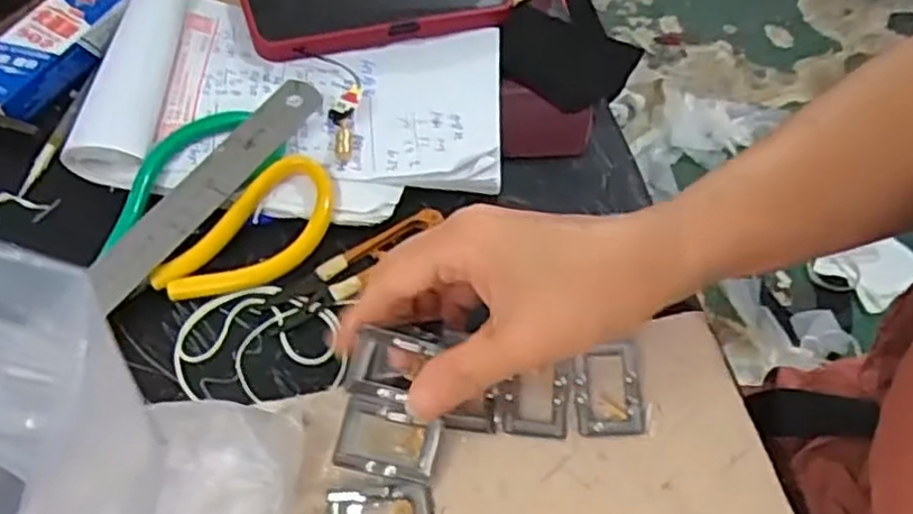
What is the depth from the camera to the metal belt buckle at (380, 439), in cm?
32.0
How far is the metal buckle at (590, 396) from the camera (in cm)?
34.5
